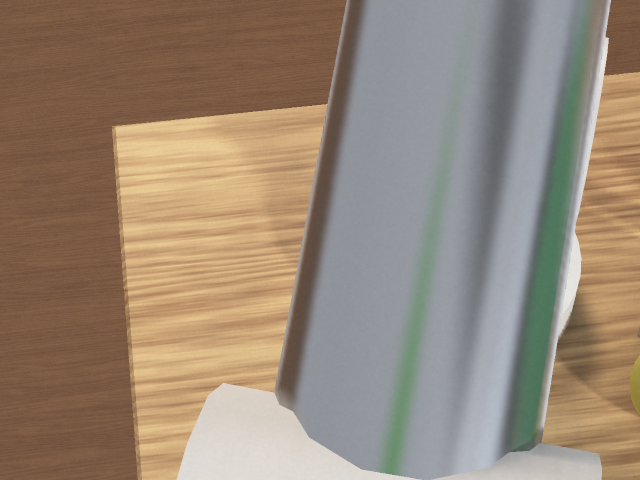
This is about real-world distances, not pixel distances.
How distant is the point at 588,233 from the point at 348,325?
47.2cm

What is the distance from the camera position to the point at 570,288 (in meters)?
0.746

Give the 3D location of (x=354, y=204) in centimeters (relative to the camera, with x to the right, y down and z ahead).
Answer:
(0.7, -0.8, 35.3)

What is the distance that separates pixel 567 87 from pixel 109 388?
151.2 cm

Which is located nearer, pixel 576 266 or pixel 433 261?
pixel 433 261

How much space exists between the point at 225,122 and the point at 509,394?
510 millimetres

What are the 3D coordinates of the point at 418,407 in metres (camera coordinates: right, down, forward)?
(0.020, 0.034, 0.339)

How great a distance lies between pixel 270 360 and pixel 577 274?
0.478ft

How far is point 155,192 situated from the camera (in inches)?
32.15

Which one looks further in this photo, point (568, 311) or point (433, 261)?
point (568, 311)

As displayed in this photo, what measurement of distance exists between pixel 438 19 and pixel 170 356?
0.434 meters

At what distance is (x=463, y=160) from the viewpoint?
0.348 metres

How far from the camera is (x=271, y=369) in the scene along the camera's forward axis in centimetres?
76.2

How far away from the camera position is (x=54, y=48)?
2102mm

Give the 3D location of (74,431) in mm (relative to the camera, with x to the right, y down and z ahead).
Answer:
(-267, 208, 1802)

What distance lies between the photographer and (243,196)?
815 millimetres

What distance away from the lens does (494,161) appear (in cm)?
34.9

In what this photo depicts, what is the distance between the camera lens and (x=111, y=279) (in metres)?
1.910

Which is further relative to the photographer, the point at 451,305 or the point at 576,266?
the point at 576,266

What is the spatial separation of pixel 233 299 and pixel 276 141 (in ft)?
0.312

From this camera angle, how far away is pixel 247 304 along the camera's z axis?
2.562 feet
